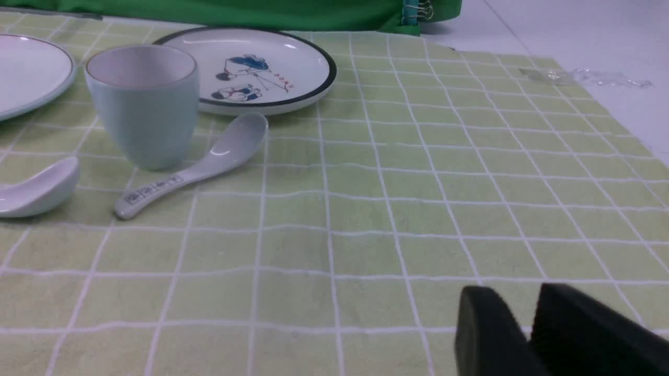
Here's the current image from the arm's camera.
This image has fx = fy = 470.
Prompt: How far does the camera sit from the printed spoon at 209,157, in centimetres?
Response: 36.8

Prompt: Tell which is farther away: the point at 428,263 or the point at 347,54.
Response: point at 347,54

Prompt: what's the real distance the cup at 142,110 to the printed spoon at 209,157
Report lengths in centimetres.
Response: 7.0

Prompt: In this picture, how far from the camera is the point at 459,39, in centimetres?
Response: 65.4

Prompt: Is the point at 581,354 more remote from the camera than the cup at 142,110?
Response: no

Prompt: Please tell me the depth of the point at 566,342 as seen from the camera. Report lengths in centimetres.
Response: 10.8

